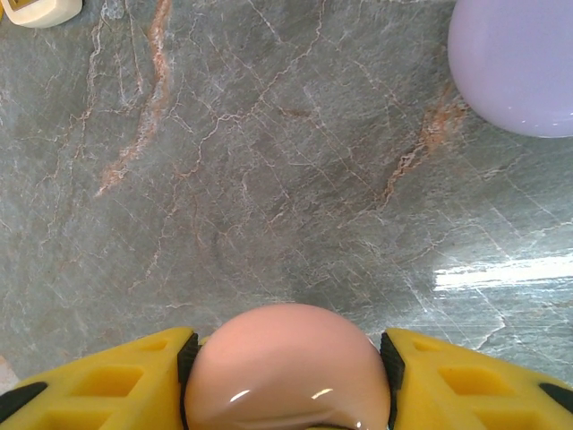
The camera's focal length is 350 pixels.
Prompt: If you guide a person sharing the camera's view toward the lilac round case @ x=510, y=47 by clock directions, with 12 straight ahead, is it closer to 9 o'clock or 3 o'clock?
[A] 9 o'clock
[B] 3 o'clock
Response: B

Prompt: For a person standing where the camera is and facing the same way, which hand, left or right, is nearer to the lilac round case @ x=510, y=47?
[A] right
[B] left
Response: A

